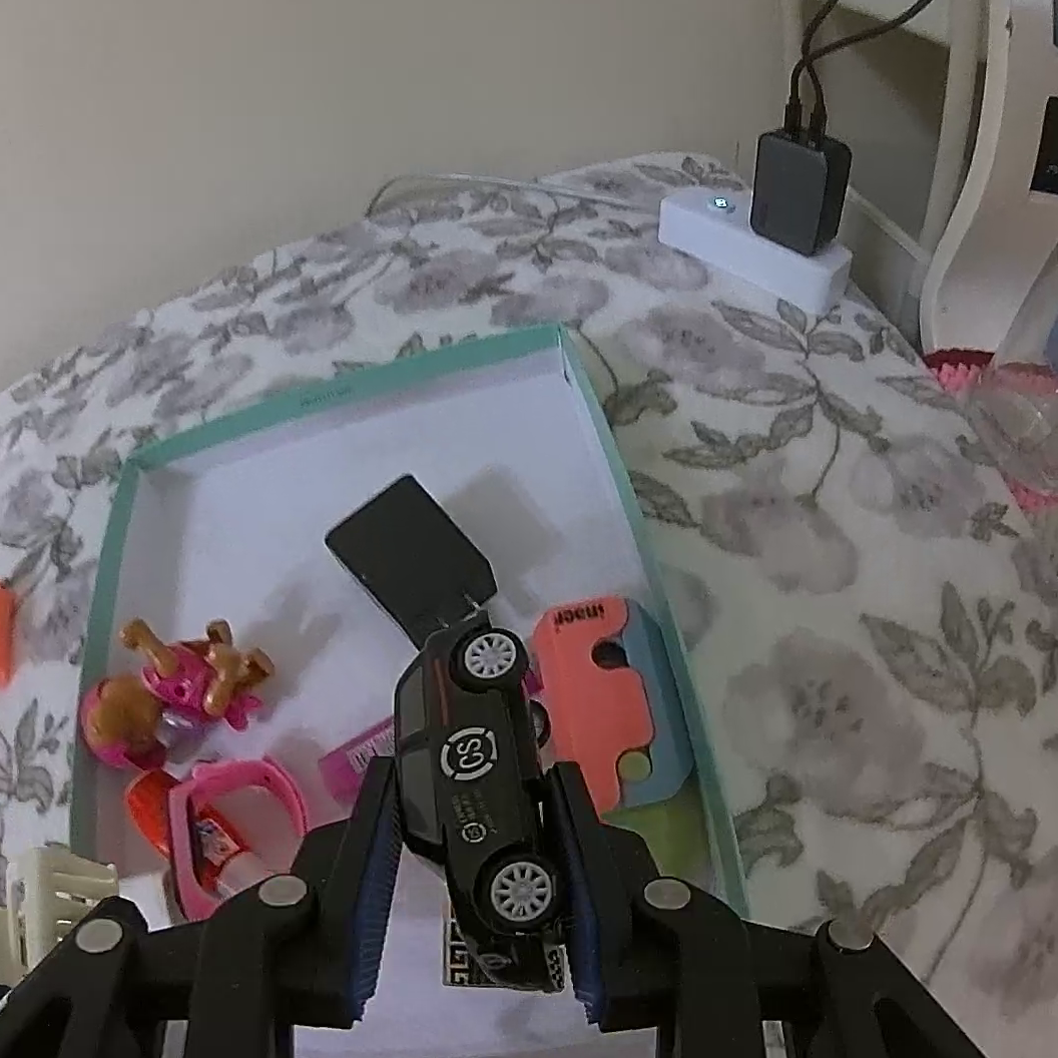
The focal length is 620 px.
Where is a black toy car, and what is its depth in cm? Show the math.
Position in the image: (464, 719)
Edge pixels: (403, 817), (541, 795)
Size in the image = sqrt((541 - 403)^2 + (817 - 795)^2) = 140 px
Physical size: about 2.5 cm
Distance = focal length * physical size / size in the image = 620 * 2.5 / 140 = 11.1 cm
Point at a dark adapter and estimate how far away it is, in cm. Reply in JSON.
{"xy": [798, 199], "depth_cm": 23.1}
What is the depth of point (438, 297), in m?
0.334
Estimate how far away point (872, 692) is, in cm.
18.8
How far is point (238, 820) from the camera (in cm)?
21.4
